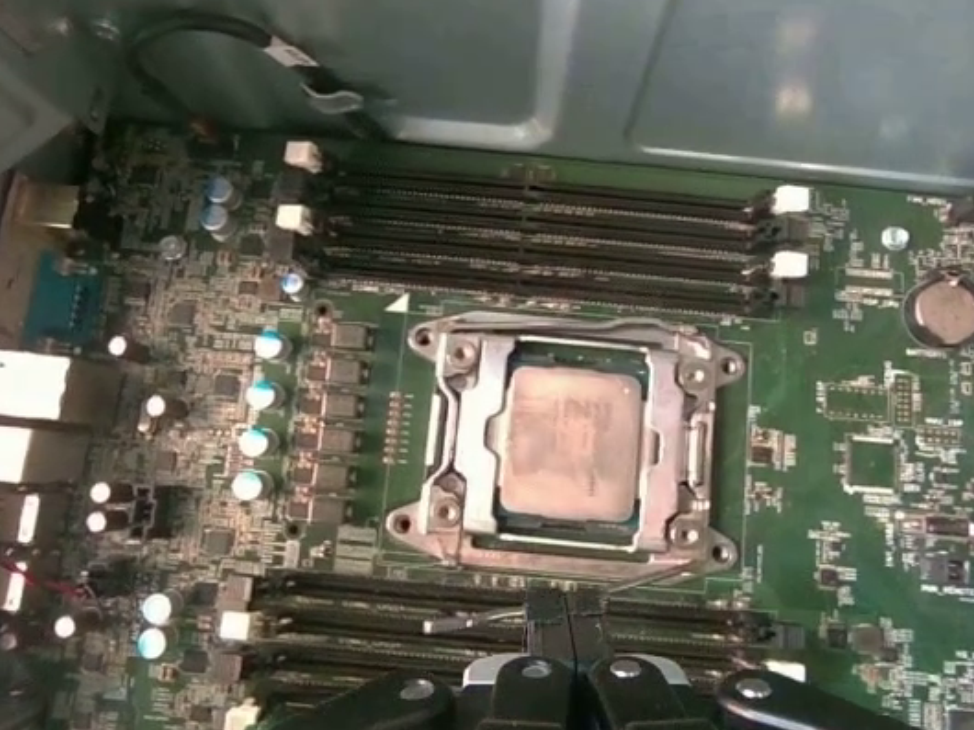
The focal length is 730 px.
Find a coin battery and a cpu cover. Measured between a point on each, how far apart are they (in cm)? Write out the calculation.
Coin battery: pixel (940, 313), depth ≈ 22.2 cm
Cpu cover: pixel (684, 442), depth ≈ 21.4 cm
Offset in the image plane ≈ 8.9 cm
Depth offset = 22.2 - 21.4 = 0.8 cm
Total distance = sqrt(offset in the image plane^2 + depth offset^2) = sqrt(8.9^2 + 0.8^2) = 8.9 cm
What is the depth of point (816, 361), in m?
0.225
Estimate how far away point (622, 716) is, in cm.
10.2
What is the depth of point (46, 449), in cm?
19.6
